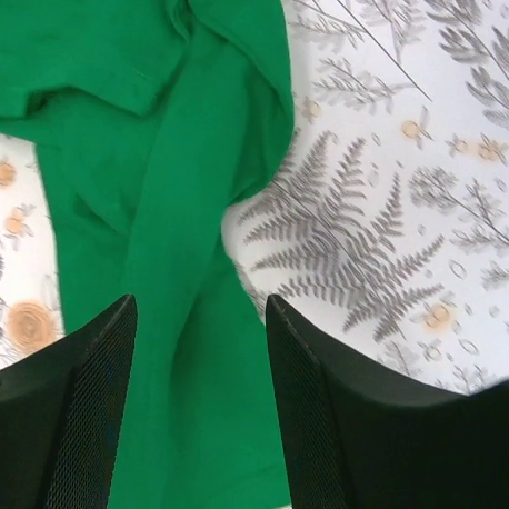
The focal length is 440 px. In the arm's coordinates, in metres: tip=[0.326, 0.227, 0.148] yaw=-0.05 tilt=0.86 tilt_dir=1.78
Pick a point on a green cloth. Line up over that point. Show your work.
Green cloth: pixel (145, 83)
Going straight down, the gripper lands at: (260, 267)
Error right in the picture ≈ -0.054 m
Error up in the picture ≈ 0.102 m
Picture right, in the arm's axes = (cos(yaw), sin(yaw)) = (cos(-0.05), sin(-0.05)) = (0.999, -0.050)
Picture up, in the arm's axes = (-sin(yaw), cos(yaw)) = (0.050, 0.999)
Move = error right × picture right + error up × picture up = -0.054 × (0.999, -0.050) + 0.102 × (0.050, 0.999) = (-0.049, 0.105) m
Target = tip + move = (0.326, 0.227) + (-0.049, 0.105) = (0.277, 0.332) m
Length of the move = √((-0.049)² + 0.105²) = 0.116 m
Lined up before the move (within 0.02 m)? 0.116 ≥ 0.02, so no
